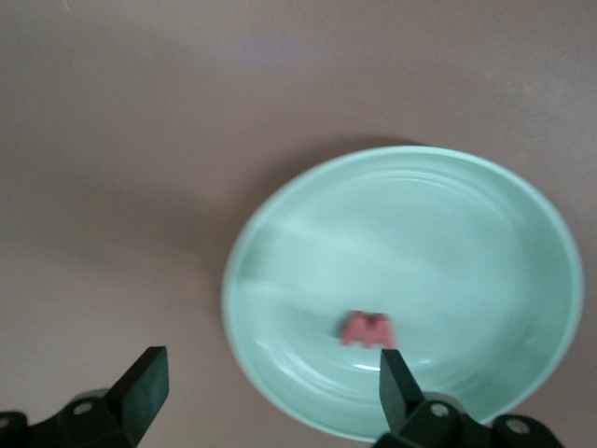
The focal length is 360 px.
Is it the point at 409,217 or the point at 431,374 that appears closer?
the point at 409,217

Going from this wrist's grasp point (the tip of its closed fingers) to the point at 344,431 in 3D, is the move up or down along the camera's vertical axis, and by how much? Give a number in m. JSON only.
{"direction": "down", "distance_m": 0.080}

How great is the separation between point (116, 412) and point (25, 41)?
19.9 cm

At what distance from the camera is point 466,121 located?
0.19 metres

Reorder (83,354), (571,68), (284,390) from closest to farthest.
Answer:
(571,68), (284,390), (83,354)

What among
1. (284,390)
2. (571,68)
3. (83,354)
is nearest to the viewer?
(571,68)

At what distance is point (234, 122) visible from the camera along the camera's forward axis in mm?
202

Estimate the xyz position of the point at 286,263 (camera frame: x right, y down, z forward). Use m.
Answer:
(-0.009, 0.023, 0.222)

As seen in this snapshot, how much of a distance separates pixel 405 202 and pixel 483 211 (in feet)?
0.14

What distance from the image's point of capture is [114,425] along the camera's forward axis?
0.10 metres

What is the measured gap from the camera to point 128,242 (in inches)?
9.17

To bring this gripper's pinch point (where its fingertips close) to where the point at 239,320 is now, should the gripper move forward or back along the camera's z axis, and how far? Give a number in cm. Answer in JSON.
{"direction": "forward", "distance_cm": 5.8}

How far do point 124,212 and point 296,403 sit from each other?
0.552 ft

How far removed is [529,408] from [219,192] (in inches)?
10.52

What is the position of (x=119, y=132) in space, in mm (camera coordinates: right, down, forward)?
(-105, -54, 208)

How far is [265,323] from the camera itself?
0.23 metres

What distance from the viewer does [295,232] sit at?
212 mm

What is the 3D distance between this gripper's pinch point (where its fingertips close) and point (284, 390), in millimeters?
93

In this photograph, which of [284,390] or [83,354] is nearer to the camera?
[284,390]

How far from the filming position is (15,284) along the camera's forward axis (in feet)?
0.82

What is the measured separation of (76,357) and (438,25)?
0.32 metres

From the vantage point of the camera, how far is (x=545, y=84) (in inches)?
7.29

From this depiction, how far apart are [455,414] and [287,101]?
162 mm

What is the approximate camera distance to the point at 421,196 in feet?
0.67

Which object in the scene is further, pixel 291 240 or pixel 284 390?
pixel 284 390

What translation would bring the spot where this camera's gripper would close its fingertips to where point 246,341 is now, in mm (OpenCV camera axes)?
(-23, 13, 64)

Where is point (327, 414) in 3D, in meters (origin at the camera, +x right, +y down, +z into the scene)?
(0.019, 0.130, 0.247)
